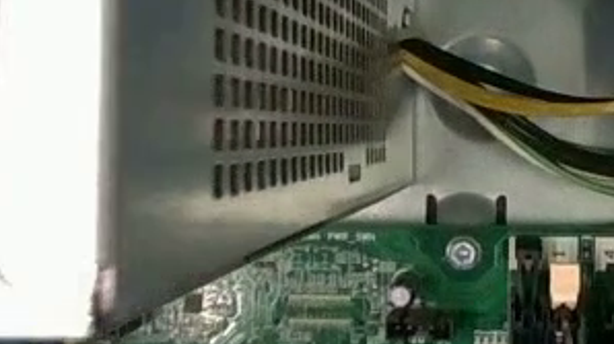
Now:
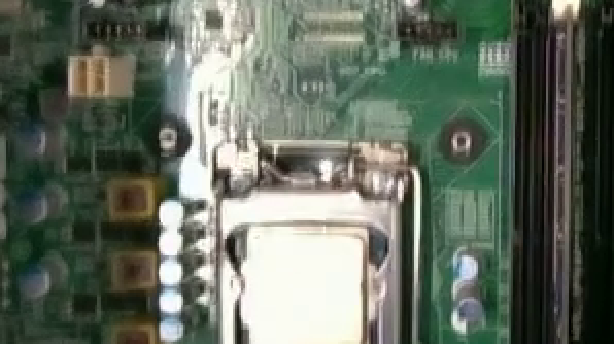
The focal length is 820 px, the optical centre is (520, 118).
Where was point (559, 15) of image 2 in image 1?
[558, 307]
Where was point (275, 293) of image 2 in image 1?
out of view
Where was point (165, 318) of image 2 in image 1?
out of view
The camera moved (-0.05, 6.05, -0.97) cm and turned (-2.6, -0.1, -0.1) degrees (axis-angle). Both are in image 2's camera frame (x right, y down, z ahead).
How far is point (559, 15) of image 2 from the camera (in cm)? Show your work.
In image 1: (558, 307)
Lens distortion: small
With the camera's turn undone = (558, 307) rotated by (2.6, 0.1, 0.1) degrees = (559, 268)
Shift in y = 268 − 15 = 253 px
Pixels from centre = 268 − 118 = 150 px
Depth = (focal length × move down − pixels from centre × move ahead) ÷ shift = (820 × 6.05 − 150 × (-0.97)) ÷ 253 = (4961 − (-145.5)) ÷ 253 = 5106.5 ÷ 253 = 20.2 cm
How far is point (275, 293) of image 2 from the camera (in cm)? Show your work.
In image 1: out of view, so can't triangulate
Depth by eye ≈ 20.3 cm
